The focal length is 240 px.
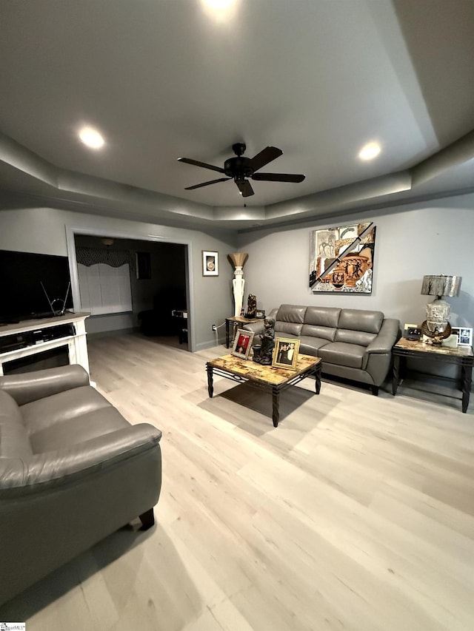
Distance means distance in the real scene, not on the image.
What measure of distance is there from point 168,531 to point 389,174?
411 cm

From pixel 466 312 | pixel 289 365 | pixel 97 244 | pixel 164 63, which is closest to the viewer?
pixel 164 63

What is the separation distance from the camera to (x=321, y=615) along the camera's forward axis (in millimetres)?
1015

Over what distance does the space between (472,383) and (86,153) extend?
5.01 m

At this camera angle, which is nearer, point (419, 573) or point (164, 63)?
point (419, 573)

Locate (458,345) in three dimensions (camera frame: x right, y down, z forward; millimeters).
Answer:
(2499, 335, 2750)

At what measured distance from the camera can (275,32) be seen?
48.2 inches

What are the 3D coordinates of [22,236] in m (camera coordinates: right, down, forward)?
(-2.47, -0.91, 2.80)

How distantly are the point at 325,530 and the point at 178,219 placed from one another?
169 inches

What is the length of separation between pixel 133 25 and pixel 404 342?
3.52 m

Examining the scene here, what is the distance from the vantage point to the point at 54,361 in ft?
9.25

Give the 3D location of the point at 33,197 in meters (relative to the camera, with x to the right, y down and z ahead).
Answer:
(-2.38, -1.39, 2.85)

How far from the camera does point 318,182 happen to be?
3.27 m

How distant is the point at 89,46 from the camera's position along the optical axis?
1280 mm

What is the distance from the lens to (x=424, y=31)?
1.23 meters

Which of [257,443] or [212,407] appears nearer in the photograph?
[257,443]

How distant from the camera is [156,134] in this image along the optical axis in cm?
207

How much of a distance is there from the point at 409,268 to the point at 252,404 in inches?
111

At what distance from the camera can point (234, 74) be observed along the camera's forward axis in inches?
58.3

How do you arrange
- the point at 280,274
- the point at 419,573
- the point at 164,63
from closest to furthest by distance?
1. the point at 419,573
2. the point at 164,63
3. the point at 280,274

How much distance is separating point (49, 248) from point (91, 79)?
2.19 m

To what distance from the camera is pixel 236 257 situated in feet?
16.3

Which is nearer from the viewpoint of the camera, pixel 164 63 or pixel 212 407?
pixel 164 63
